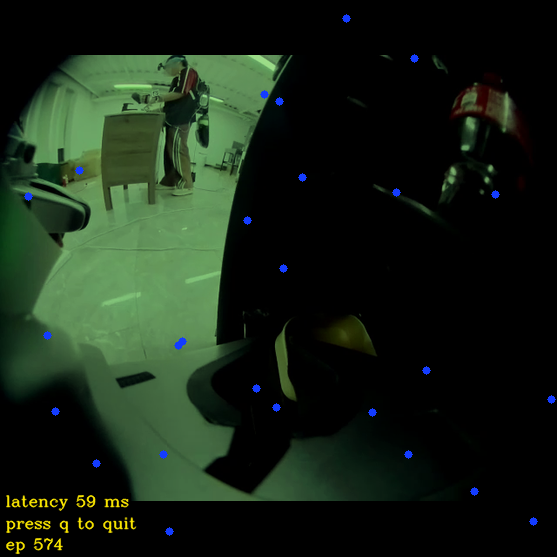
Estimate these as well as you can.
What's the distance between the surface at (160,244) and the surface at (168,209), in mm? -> 524mm
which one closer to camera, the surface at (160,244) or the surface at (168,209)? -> The surface at (160,244), it seems.
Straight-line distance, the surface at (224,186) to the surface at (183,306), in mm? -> ~2249mm
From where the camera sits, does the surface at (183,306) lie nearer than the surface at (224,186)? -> Yep
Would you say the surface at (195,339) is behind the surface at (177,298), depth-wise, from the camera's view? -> Nope
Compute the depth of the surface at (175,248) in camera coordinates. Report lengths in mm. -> Roughly 570mm from the viewpoint.
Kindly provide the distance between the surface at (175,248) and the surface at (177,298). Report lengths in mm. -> ~316mm
